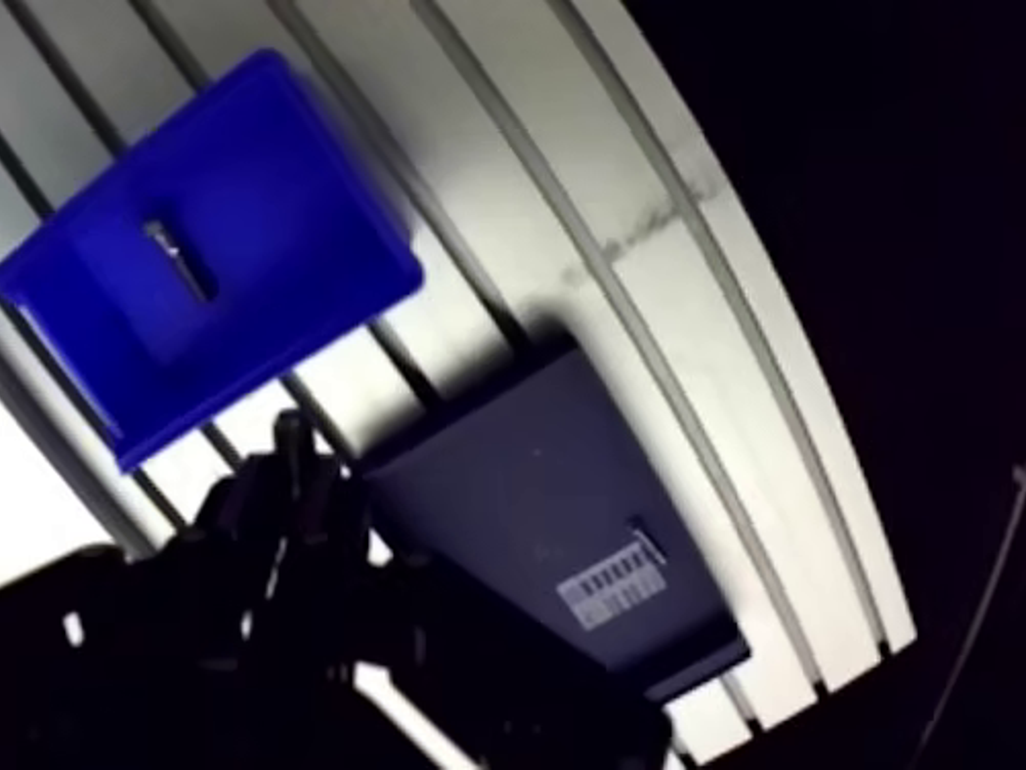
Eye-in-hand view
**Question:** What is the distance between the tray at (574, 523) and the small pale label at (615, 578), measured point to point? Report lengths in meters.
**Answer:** 0.043 m

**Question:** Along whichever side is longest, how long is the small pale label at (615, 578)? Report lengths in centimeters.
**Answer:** 5.1 cm

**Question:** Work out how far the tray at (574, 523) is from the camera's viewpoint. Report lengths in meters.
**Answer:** 0.388 m

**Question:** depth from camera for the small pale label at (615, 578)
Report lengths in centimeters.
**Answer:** 40.0 cm

